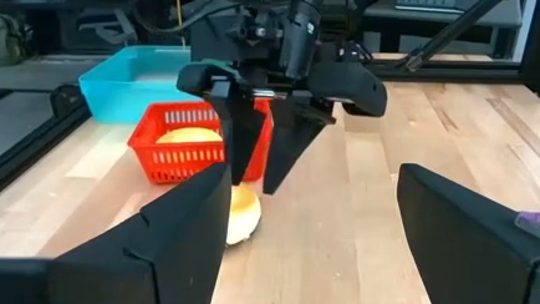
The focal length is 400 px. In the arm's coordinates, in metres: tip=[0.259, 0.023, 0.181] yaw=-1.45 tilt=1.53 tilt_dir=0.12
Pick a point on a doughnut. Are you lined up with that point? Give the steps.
Doughnut: at (243, 219)
Where the gripper would land if it went straight down: below the image
Error right in the image ≈ -0.041 m
Error up in the image ≈ 0.204 m
Image right, in the arm's axes = (cos(yaw), sin(yaw)) = (cos(-1.45), sin(-1.45)) = (0.121, -0.993)
Image up, in the arm's axes = (-sin(yaw), cos(yaw)) = (0.993, 0.121)
Move = error right × image right + error up × image up = -0.041 × (0.121, -0.993) + 0.204 × (0.993, 0.121) = (0.198, 0.065) m
New position = tip + move = (0.259, 0.023) + (0.198, 0.065) = (0.457, 0.088) m
Length of the move = √(0.198² + 0.065²) = 0.208 m
Lined up (within 0.02 m)? 0.208 ≥ 0.02, so no
